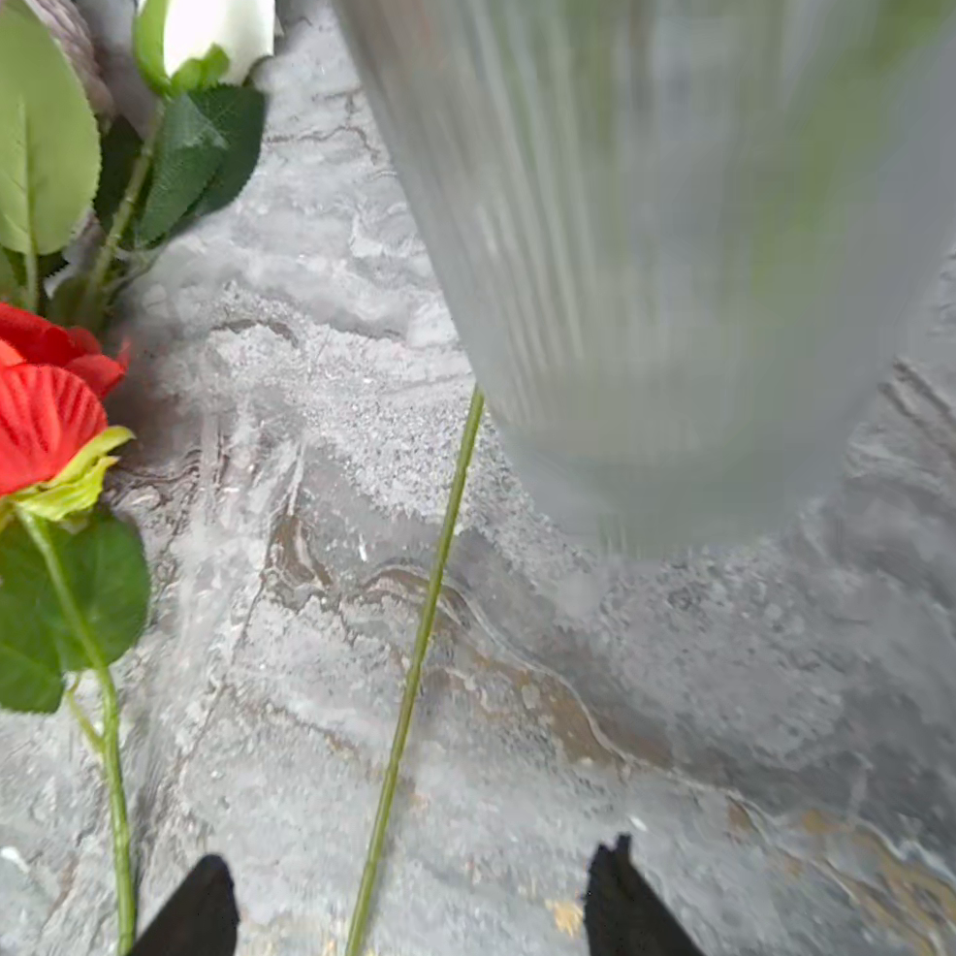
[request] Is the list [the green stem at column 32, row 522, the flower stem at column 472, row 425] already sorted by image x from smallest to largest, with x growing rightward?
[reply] Yes
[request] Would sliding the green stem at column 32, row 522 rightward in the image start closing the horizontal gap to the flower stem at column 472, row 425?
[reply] Yes
